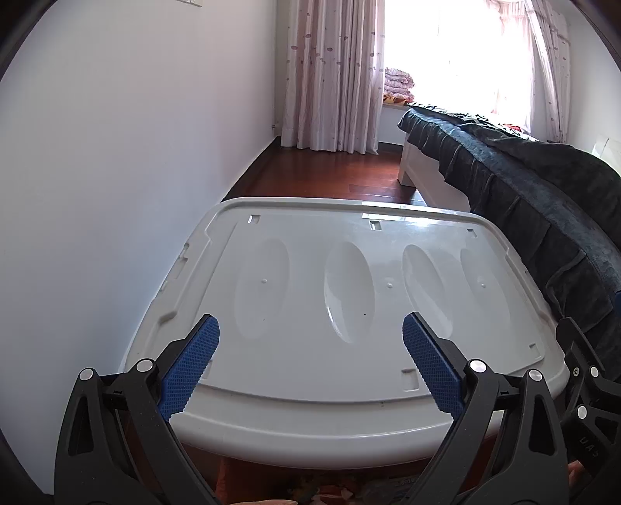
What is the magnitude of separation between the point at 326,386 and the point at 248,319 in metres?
0.123

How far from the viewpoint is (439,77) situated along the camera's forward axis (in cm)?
158.9

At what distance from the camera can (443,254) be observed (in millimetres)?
379

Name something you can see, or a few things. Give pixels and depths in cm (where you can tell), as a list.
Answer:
- white wall [97,175]
- white plastic storage-box lid [310,381]: 22.1 cm

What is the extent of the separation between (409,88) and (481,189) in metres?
1.724

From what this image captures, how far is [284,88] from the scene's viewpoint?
1.582 m

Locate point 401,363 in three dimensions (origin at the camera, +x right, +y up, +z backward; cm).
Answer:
(10.0, -12.5, -23.4)

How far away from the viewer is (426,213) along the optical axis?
1.540 ft

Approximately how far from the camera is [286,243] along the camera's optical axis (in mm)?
387

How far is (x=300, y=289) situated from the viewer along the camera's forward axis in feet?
1.036

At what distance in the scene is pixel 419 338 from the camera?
87mm

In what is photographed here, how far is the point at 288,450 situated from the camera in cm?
15.8

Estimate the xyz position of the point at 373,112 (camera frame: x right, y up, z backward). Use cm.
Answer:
(49.2, 113.1, -164.5)

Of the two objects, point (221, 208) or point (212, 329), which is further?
point (221, 208)

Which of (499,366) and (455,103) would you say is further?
(455,103)

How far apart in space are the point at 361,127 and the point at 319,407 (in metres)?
1.958

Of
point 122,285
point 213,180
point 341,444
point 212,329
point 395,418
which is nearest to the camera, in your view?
point 212,329

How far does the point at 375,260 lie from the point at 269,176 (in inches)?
50.96
